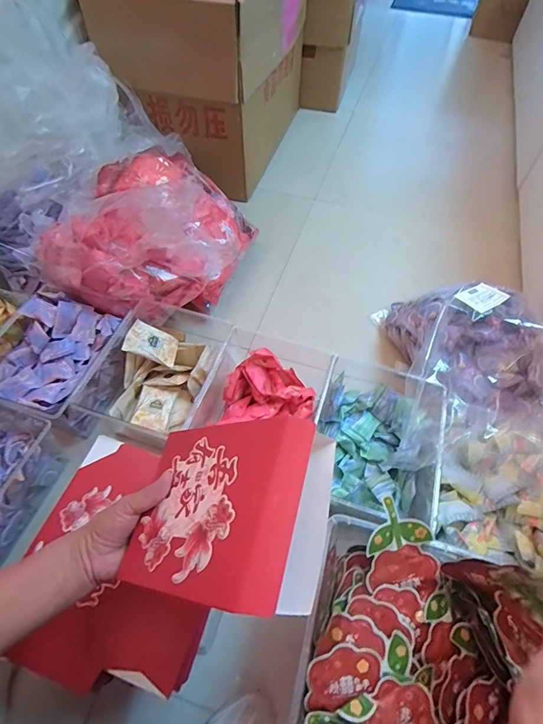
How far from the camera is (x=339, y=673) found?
430 millimetres

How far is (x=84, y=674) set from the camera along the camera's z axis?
40.6 cm

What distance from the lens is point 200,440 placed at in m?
0.399

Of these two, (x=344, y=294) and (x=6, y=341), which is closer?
(x=6, y=341)

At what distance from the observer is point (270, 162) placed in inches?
49.47

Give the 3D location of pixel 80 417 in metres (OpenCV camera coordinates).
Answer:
(-0.362, 0.106, 0.728)

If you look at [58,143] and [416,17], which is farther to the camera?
[416,17]

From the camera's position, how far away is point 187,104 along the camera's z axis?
0.974m

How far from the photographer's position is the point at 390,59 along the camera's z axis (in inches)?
66.92

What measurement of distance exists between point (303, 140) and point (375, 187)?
30.4cm

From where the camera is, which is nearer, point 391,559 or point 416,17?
point 391,559

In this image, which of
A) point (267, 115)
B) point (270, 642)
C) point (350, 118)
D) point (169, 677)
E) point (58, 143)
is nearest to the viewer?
point (169, 677)

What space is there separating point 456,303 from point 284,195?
26.85 inches

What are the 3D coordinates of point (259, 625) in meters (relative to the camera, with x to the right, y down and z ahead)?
(-0.019, 0.412, 0.603)

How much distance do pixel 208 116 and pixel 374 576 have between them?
3.464 feet

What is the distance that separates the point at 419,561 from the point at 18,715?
589 millimetres

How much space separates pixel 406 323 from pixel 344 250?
0.432 m

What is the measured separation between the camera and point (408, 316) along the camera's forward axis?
2.691ft

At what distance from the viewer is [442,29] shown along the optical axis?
164.1 cm

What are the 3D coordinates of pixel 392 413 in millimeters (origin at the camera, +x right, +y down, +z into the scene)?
(220, 94, 700)

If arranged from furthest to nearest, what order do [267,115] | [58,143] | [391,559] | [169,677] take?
[267,115] > [58,143] > [391,559] > [169,677]

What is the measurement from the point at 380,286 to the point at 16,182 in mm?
933

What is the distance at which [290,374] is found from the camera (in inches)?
29.82
